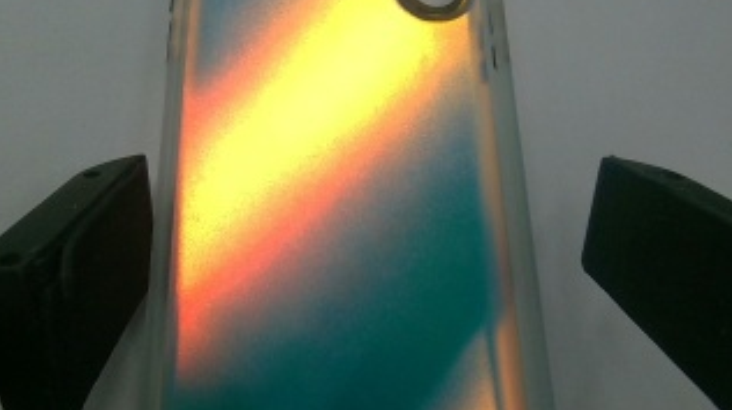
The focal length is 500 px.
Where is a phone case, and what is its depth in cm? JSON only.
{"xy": [337, 209], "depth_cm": 10.6}
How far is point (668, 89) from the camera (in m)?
0.125
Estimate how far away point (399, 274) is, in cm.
10.3
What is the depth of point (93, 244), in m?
0.069
